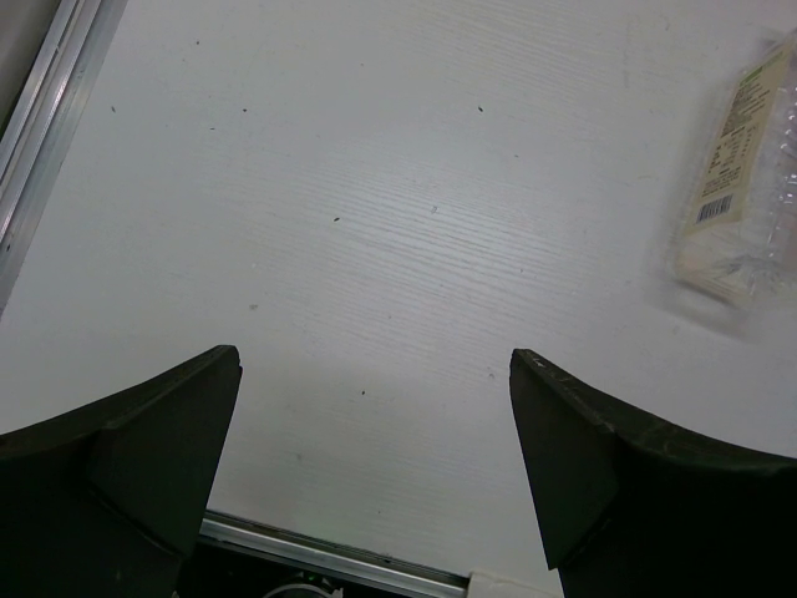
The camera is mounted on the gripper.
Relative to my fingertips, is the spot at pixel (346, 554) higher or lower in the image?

The spot at pixel (346, 554) is lower in the image.

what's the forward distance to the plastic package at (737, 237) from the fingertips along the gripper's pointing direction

The plastic package at (737, 237): 0.145 meters.

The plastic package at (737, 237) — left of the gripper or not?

no

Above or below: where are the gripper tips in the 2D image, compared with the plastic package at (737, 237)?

The gripper tips appear below the plastic package at (737, 237) in the 2D image.

